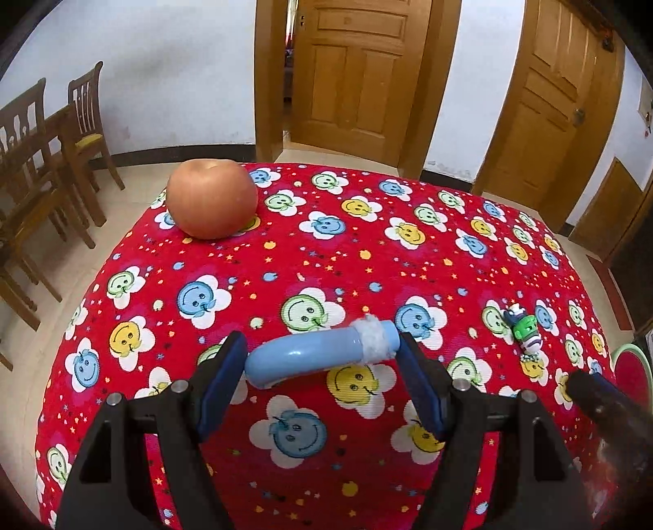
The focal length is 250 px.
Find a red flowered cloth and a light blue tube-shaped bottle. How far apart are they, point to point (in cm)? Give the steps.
Red flowered cloth: pixel (336, 245), depth ≈ 19.6 cm
Light blue tube-shaped bottle: pixel (370, 341), depth ≈ 10.1 cm
Offset in the image plane ≈ 5.0 cm
Depth offset = 19.6 − 10.1 = 9.5 cm
Straight-line distance = √(offset in the image plane² + depth offset²) = √(5.0² + 9.5²) = 10.7 cm
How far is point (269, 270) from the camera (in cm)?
17.4
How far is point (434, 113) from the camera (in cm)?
102.1
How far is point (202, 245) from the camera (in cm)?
18.6
